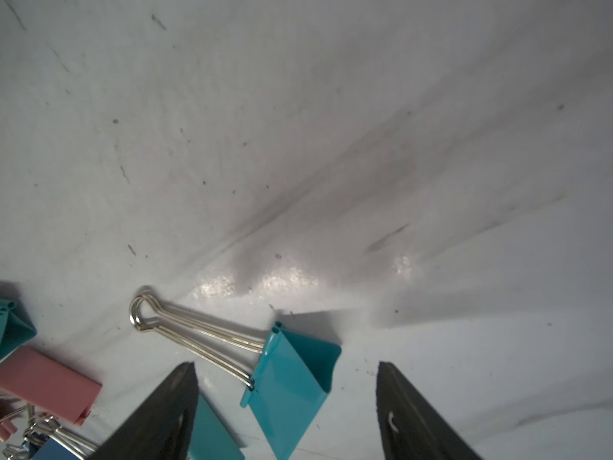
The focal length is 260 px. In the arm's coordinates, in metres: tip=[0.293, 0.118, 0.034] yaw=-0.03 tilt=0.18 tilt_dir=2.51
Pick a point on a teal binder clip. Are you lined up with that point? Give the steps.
Teal binder clip: pixel (292, 386)
Spot straight below the gripper: (291, 355)
Gap right in the picture ≈ 0.001 m
Gap up in the picture ≈ -0.012 m
Picture right, in the arm's axes = (cos(yaw), sin(yaw)) = (cos(-0.03), sin(-0.03)) = (1.000, -0.030)
Picture up, in the arm's axes = (-sin(yaw), cos(yaw)) = (0.030, 1.000)
Move = gap right × picture right + gap up × picture up = 0.001 × (1.000, -0.030) + (-0.012) × (0.030, 1.000) = (0.001, -0.012) m
Goal = tip + move = (0.293, 0.118) + (0.001, -0.012) = (0.294, 0.106) m
Length of the move = √(0.001² + (-0.012)²) = 0.012 m
Lined up (within 0.02 m)? 0.012 < 0.02, so yes
